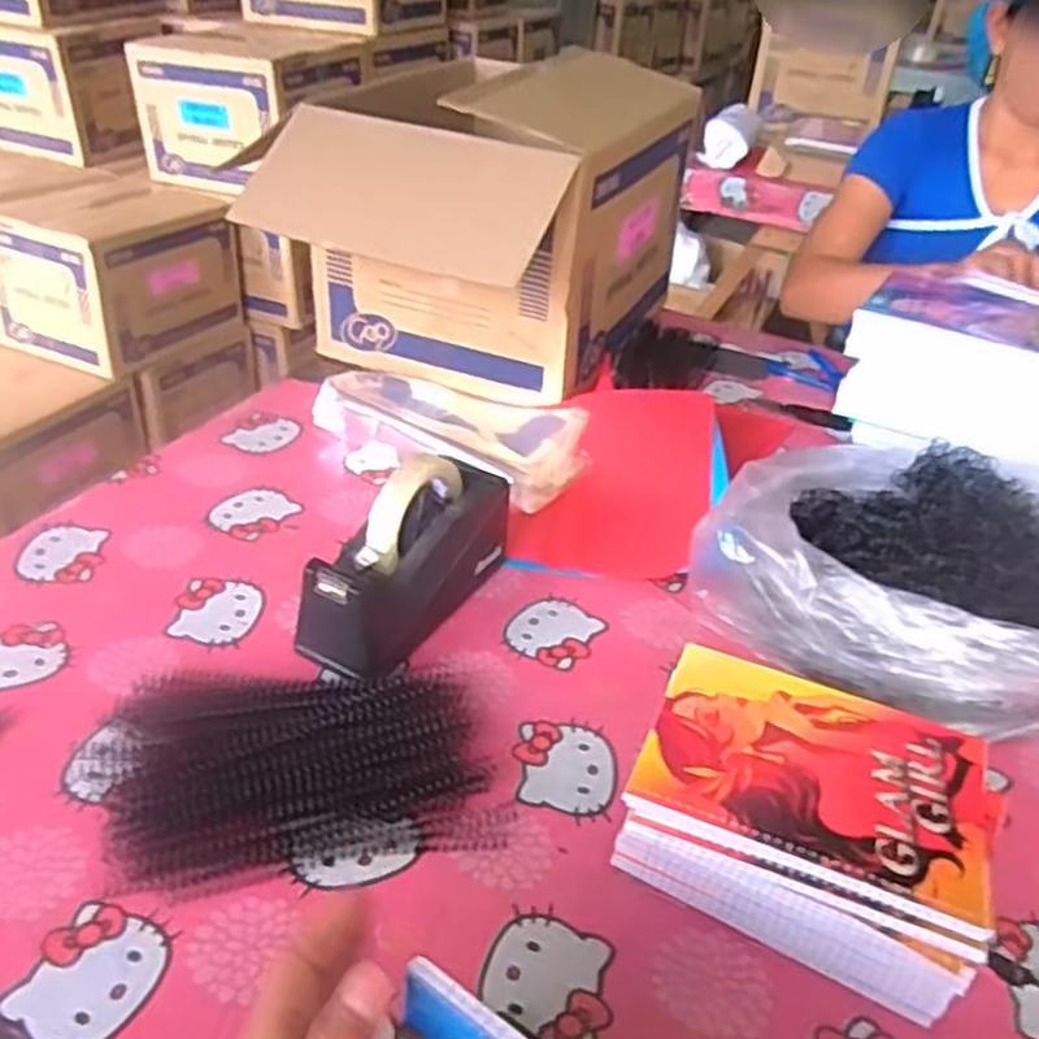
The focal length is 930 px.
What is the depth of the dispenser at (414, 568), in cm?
73.3
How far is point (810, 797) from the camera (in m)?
0.56
